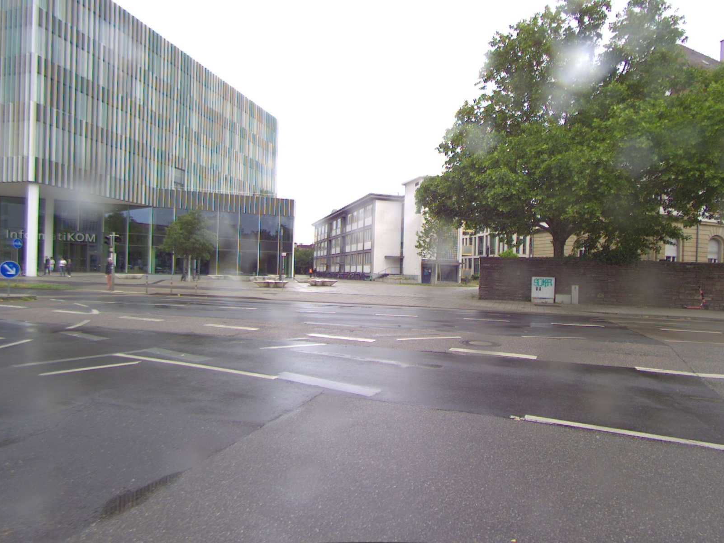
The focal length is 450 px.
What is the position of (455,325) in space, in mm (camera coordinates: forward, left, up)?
(10475, -2222, -1217)

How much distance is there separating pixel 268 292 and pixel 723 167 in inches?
814

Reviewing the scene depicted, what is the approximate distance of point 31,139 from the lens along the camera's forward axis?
4026cm

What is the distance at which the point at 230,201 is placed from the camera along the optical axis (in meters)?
56.8

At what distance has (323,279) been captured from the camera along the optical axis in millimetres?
34546

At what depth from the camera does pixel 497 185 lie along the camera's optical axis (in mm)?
19126

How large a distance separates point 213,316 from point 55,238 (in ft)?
171

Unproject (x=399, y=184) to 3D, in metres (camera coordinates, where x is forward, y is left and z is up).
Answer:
(59.64, -5.09, 11.16)

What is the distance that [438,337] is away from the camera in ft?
28.1

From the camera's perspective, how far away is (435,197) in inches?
1173

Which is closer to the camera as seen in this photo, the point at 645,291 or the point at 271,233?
the point at 645,291

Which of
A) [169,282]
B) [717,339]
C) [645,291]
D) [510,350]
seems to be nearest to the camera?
[510,350]

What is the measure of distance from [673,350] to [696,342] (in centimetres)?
147

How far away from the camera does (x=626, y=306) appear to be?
20.1m

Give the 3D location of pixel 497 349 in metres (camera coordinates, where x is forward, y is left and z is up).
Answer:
(7.58, -2.34, -1.28)

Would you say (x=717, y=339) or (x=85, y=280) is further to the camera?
(x=85, y=280)

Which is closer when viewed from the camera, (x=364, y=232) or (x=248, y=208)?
(x=248, y=208)

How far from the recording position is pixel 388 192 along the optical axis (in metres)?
60.6

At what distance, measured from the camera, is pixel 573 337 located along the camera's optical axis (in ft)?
29.1

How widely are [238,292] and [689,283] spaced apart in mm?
23256

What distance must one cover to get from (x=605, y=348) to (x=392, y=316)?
5.29 m

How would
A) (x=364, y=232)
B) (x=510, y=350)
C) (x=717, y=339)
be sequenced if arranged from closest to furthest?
(x=510, y=350), (x=717, y=339), (x=364, y=232)

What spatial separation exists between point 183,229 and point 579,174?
29877mm
